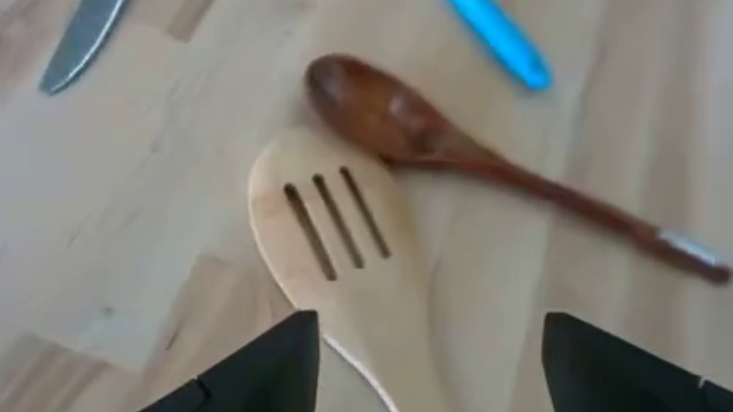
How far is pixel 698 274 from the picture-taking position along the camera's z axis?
25.7 centimetres

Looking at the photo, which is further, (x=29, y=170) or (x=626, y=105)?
(x=626, y=105)

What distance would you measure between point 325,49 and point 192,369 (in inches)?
5.77

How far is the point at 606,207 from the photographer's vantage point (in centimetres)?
25.1

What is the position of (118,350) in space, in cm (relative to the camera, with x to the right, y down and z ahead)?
(-8.3, 4.9, 18.3)

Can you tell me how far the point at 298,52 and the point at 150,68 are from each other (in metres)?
0.062

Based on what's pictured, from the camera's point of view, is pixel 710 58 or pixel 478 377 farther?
pixel 710 58

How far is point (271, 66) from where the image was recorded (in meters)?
0.239

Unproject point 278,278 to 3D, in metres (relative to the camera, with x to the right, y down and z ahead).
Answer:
(-0.033, 0.027, 0.205)

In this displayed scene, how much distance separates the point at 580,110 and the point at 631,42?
64 mm

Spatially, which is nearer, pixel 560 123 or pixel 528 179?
pixel 528 179

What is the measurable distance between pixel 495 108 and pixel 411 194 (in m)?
0.066

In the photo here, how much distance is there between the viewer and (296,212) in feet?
0.707

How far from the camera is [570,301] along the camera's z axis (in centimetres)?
23.4

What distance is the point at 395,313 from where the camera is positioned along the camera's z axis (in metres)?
0.212

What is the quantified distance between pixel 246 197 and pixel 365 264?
0.053 metres

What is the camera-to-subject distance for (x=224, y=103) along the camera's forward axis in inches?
8.92

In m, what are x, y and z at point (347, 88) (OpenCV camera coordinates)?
(-0.008, -0.047, 0.222)

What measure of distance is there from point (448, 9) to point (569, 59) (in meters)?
0.069

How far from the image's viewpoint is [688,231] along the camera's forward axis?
266 millimetres

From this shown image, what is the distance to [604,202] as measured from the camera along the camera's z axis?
10.05 inches

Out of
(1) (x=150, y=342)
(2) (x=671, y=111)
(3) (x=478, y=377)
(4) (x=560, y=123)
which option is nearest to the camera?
(1) (x=150, y=342)

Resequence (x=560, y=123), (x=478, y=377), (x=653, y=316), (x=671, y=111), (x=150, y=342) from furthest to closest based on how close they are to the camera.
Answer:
1. (x=671, y=111)
2. (x=560, y=123)
3. (x=653, y=316)
4. (x=478, y=377)
5. (x=150, y=342)
